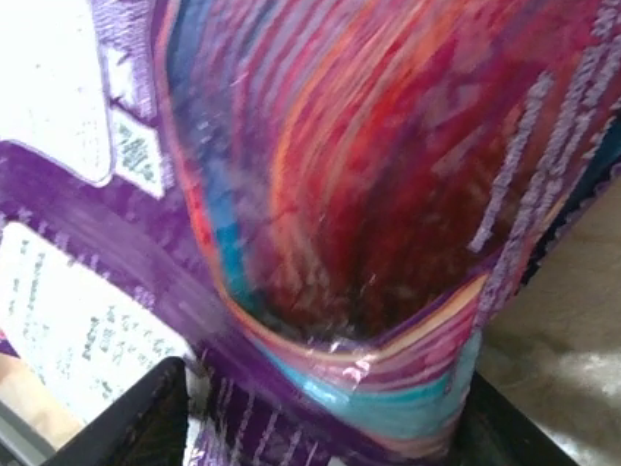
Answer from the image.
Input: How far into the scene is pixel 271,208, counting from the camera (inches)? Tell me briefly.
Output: 2.9 inches from the camera.
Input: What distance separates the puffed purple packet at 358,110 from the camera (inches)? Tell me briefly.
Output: Around 2.5 inches.
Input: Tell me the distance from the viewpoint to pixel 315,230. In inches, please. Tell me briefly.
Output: The camera is 2.8 inches from pixel 315,230.
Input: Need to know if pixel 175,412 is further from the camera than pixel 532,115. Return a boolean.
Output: true
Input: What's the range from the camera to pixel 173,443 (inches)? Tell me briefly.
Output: That's 3.5 inches.
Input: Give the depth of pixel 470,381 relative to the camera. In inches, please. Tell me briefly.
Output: Approximately 3.3 inches.
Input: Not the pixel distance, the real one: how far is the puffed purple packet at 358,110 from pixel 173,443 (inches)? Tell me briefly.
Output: 2.3 inches
